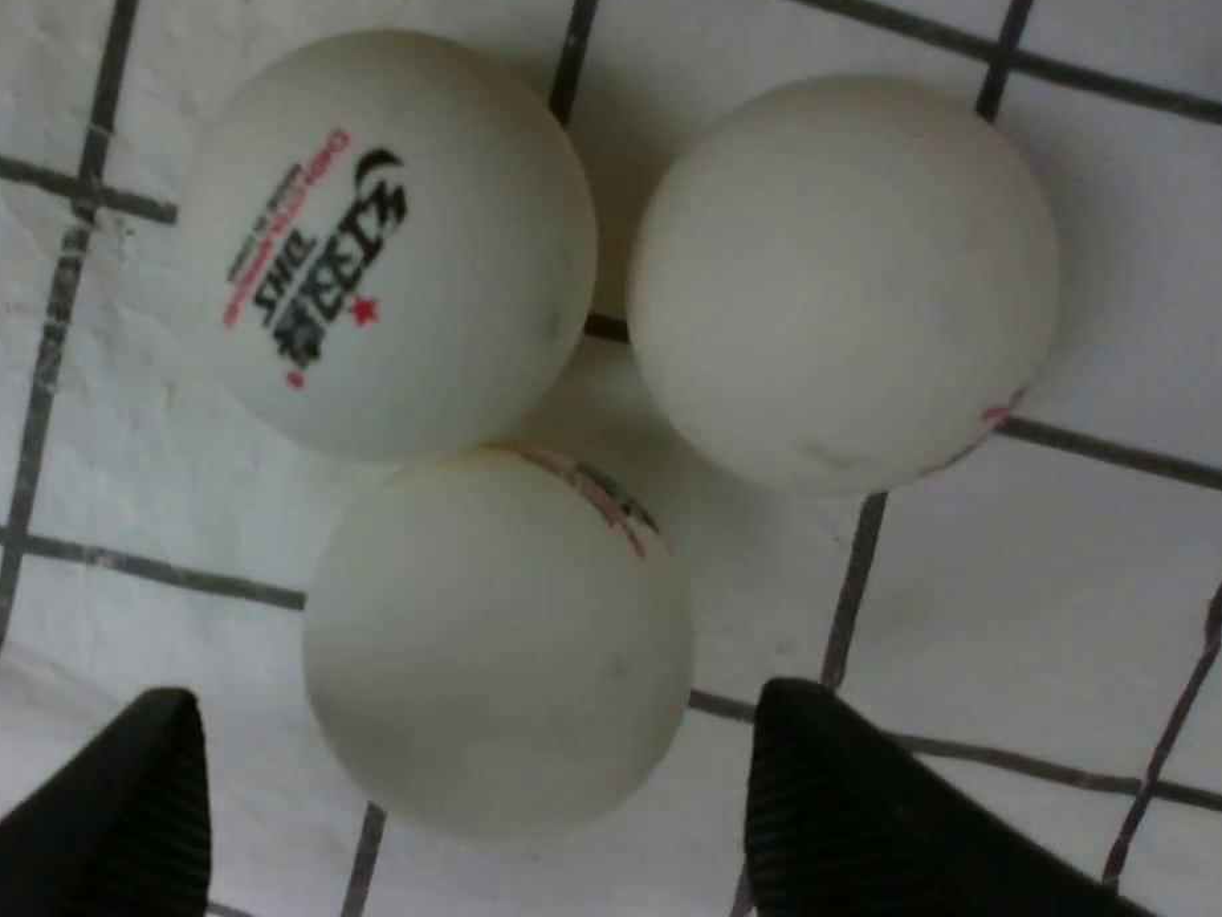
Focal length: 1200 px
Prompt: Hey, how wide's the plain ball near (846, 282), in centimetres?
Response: 3.8cm

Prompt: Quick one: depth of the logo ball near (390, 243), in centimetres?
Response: 9.6cm

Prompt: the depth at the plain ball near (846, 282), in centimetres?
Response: 10.2cm

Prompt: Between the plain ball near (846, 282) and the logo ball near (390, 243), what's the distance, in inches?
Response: 1.5in

